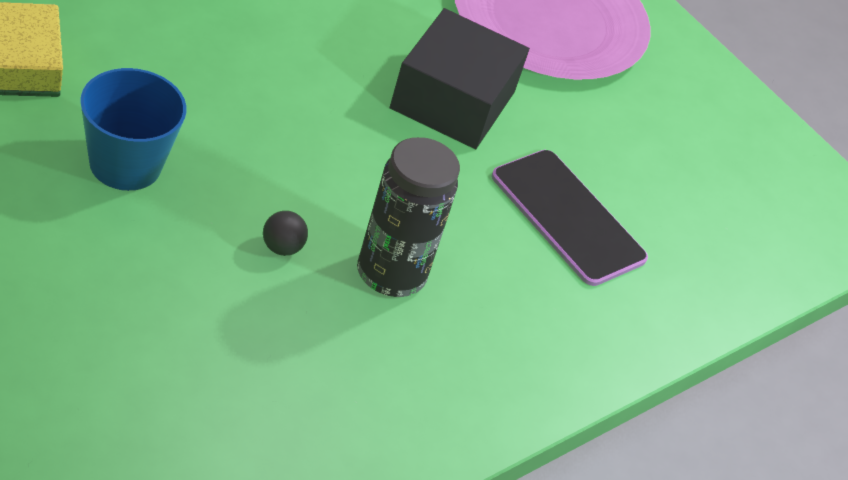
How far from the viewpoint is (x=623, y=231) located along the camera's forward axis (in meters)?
1.708

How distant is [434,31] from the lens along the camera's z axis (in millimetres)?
1762

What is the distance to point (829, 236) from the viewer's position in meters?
1.778

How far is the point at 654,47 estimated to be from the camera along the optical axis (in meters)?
1.918

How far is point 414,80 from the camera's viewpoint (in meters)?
1.728

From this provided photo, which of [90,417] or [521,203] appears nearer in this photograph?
[90,417]

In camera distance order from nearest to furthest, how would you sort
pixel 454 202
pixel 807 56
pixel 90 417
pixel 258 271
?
pixel 90 417, pixel 258 271, pixel 454 202, pixel 807 56

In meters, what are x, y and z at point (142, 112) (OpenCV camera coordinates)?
(-0.253, -0.115, 1.639)

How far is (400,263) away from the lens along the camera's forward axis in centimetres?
156.2

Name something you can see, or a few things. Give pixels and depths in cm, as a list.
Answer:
- box (459,78): 172.3 cm
- jar (408,216): 152.1 cm

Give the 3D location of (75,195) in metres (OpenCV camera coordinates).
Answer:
(-0.306, -0.039, 1.601)

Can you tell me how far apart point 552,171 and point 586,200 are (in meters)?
0.045

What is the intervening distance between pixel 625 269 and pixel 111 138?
0.482m

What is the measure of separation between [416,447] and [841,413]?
1.133 metres

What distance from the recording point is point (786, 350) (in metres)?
2.528

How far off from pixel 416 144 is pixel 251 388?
0.804ft

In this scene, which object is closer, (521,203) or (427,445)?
(427,445)

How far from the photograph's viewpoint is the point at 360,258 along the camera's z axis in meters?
1.597
